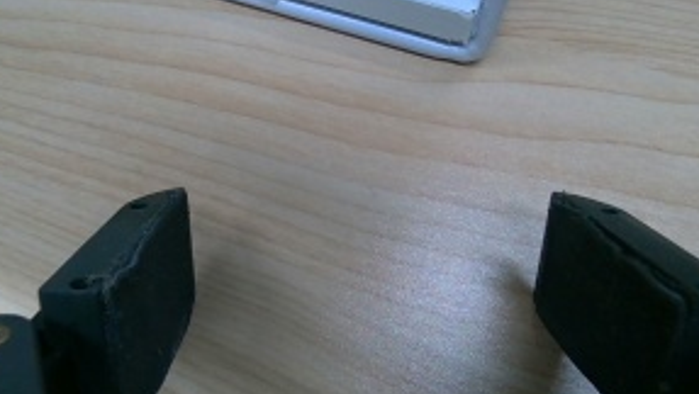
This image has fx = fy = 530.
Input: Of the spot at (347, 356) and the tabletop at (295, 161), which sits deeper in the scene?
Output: The tabletop at (295, 161)
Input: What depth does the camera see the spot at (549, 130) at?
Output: 5.0 inches
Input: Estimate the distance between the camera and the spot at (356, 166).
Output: 4.7 inches
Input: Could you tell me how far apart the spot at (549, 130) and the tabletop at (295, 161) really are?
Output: 2.4 inches
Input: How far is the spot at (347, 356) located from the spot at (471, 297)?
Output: 1.1 inches
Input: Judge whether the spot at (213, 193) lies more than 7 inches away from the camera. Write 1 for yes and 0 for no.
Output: 0
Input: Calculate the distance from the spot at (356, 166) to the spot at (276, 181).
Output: 0.7 inches
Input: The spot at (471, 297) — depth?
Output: 4.2 inches
